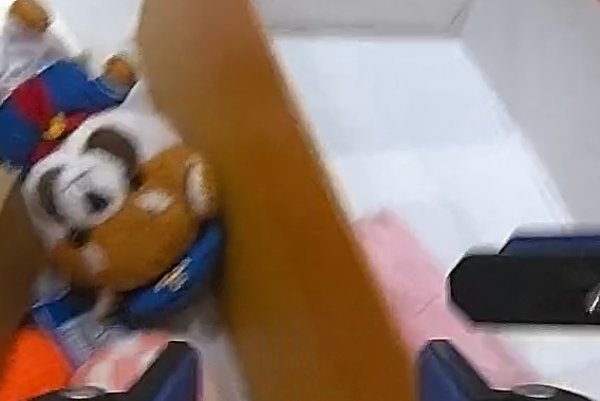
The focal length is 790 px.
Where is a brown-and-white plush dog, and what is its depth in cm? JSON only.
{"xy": [123, 196], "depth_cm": 27.0}
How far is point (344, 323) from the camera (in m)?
0.230
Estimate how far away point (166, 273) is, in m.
0.285
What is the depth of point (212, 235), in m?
0.296
